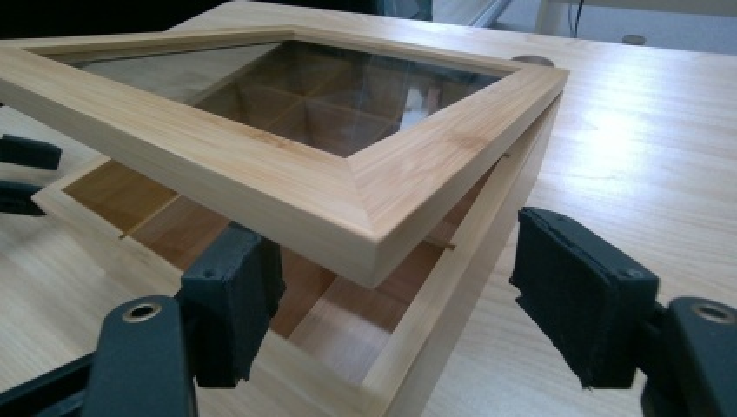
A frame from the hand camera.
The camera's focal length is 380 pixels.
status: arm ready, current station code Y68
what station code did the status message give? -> station code Y68
Is the spot at [204, 261] more remote from the camera than the spot located at [470, 261]? -> no
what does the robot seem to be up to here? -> it seems to be opening or closing the lid of a wooden box.
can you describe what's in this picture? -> a light wooden box with dividers and a glass-topped lid sits partly open on a pale wood-grain surface, with dark gripper fingers in front of it.
How far is the spot at [510, 120] from where the picture was taken? (in centimeters) Leave out the unit. -> 14.0
What's farther from the viewpoint: the spot at [701, 176] or the spot at [209, 77]? -> spot at [701, 176]
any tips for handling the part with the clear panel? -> hold it by the wooden frame and move it gently so the clear panel doesn't get knocked or smudged.
